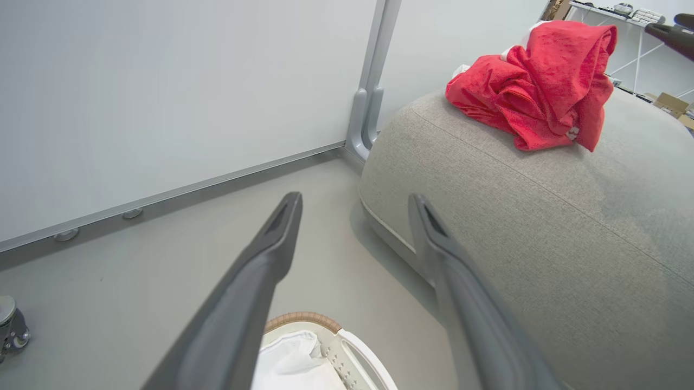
So which is further, the spot at pixel x=315, y=143 or the spot at pixel x=81, y=319?
=> The spot at pixel x=315, y=143
How much greater is the camera distance to the spot at pixel x=146, y=220 than to the spot at pixel x=118, y=95? Give it in millimetres.
=> 170 millimetres
How far back from the lens is the spot at pixel x=560, y=249? Give it in millimetres.
=> 321 millimetres
What is the depth value of the spot at pixel x=413, y=109? Give it in millimetres.
=> 459 millimetres
What's the distance between the spot at pixel x=470, y=310 and the spot at pixel x=146, y=220? Give it in millimetres.
=> 678 millimetres
What is the distance between the camera and the spot at pixel x=470, y=310? Give it in millimetres.
=> 63 millimetres
Tell me the distance between the spot at pixel x=118, y=95 and the spot at pixel x=560, y=249. Give it in millimetres.
=> 653 millimetres
